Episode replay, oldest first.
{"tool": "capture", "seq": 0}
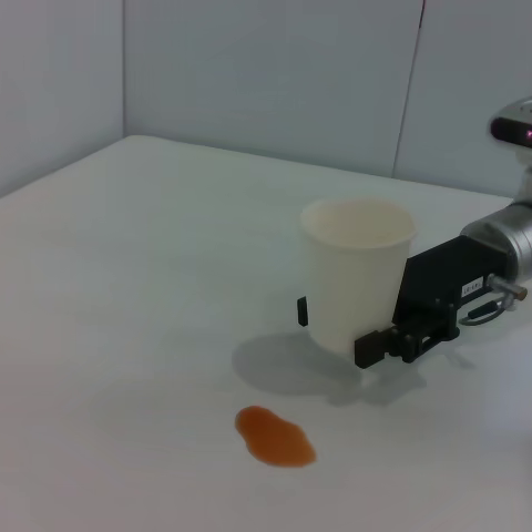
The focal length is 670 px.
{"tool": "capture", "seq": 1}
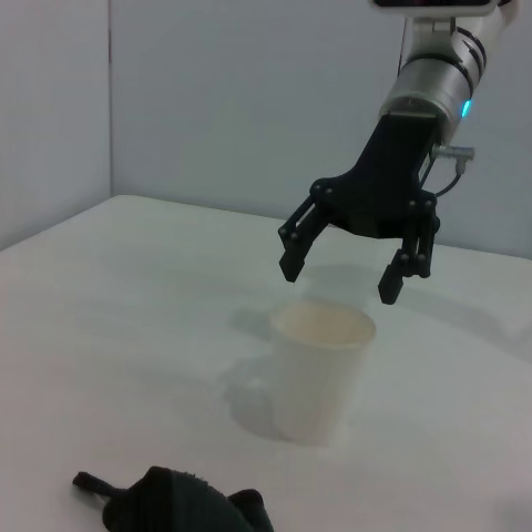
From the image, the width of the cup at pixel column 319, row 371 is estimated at 5.7 cm.
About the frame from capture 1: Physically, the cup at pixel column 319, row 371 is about 9.8 cm in length.
